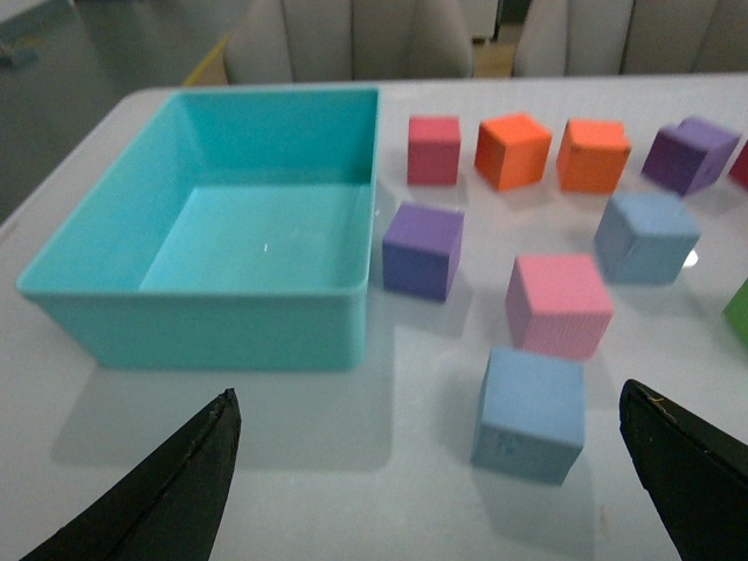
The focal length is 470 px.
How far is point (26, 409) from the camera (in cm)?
36.1
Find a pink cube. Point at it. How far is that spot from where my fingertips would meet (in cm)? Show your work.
Where the fingertips would meet: at (414, 386), depth ≈ 10.2 cm
Pink cube: at (435, 139), depth ≈ 51.2 cm
Forward = object depth − fingertip depth = 51.2 − 10.2 = 41.0 cm
Right of the fingertips ≈ 5.9 cm
Down from the fingertips ≈ -18.4 cm
Distance = √(forward² + right² + down²) = √(41.0² + 5.9² + (-18.4)²) = 45.3 cm
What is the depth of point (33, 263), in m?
0.325
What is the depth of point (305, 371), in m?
0.377
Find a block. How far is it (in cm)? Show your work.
Location: (531, 402)
Opposite edges: (520, 476), (544, 357)
Size in pixels = √((544 − 520)² + (476 − 357)²) = 121 px
True size ≈ 7.9 cm
Depth = focal length × true size / size in pixels = 470 × 7.9 / 121 = 30.7 cm
